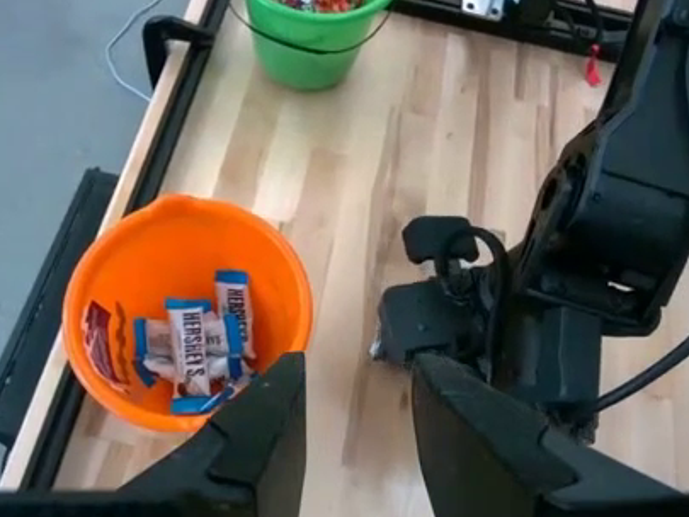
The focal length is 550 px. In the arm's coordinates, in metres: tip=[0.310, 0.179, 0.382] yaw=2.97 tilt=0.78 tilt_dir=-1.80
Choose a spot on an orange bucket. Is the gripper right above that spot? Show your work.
Orange bucket: pixel (187, 335)
Where the gripper would land: (297, 498)
Error right in the picture ≈ -0.092 m
Error up in the picture ≈ 0.118 m
Picture right, in the arm's axes = (cos(yaw), sin(yaw)) = (cos(2.97), sin(2.97)) = (-0.985, 0.171)
Picture up, in the arm's axes = (-sin(yaw), cos(yaw)) = (-0.171, -0.985)
Move = error right × picture right + error up × picture up = -0.092 × (-0.985, 0.171) + 0.118 × (-0.171, -0.985) = (0.070, -0.132) m
Target = tip + move = (0.310, 0.179) + (0.070, -0.132) = (0.380, 0.047) m
Distance to move = √(0.070² + (-0.132)²) = 0.149 m
Lined up (within 0.02 m)? 0.149 ≥ 0.02, so no
